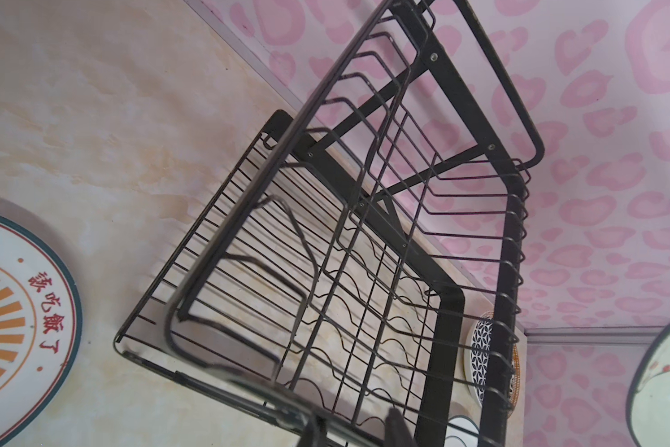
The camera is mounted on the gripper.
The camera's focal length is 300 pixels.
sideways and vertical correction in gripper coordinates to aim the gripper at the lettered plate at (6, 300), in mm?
266 to the left and 44 down
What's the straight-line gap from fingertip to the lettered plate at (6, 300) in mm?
299
